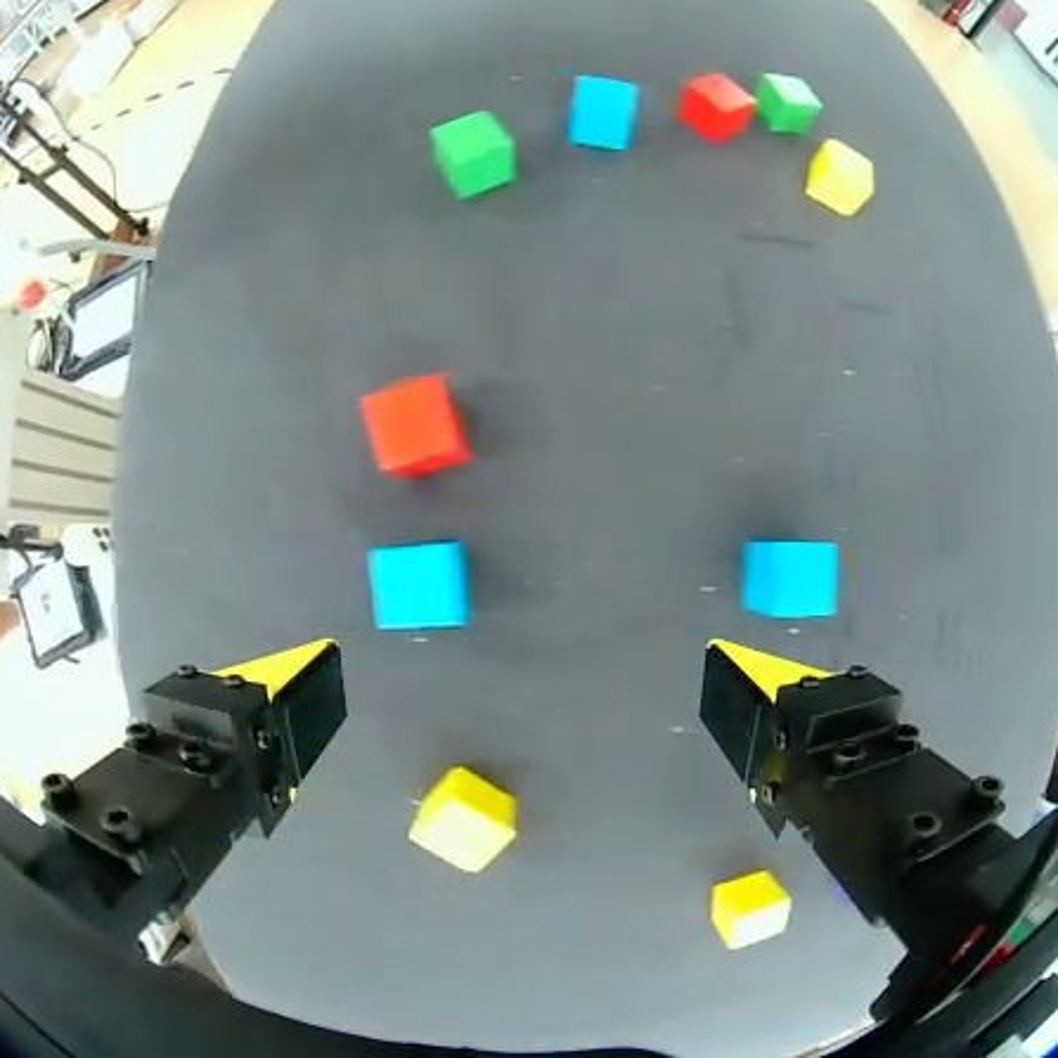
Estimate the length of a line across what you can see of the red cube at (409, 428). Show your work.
True span ≈ 3.5 cm
Edge pixels: (370, 440), (461, 414)
Span in pixels = √((461 - 370)² + (440 - 414)²) = 95 px
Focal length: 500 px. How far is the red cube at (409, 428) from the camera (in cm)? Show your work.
Distance = focal length × true span / span in pixels = 500 × 3.5 / 95 = 18.4 cm
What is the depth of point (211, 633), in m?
0.194
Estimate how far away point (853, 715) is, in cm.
6.0
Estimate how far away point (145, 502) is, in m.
0.201
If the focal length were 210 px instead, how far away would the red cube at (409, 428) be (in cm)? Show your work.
Distance = focal length × true span / span in pixels = 210 × 3.5 / 95 = 7.7 cm
